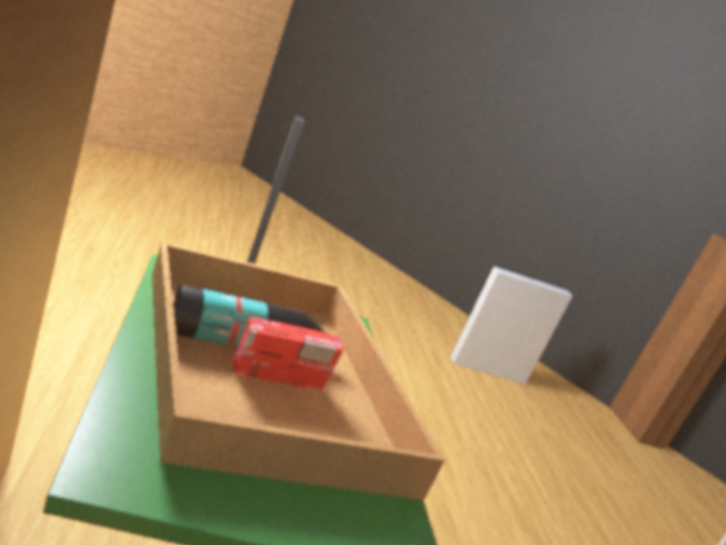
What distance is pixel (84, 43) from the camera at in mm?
1191
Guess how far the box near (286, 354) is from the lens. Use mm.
1173
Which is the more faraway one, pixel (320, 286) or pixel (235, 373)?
pixel (320, 286)
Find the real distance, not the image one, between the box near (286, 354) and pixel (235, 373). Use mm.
94
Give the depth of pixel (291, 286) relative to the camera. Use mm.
1510
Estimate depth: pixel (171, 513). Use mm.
821
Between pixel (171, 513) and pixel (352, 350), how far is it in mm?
624
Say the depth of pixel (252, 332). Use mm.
1133
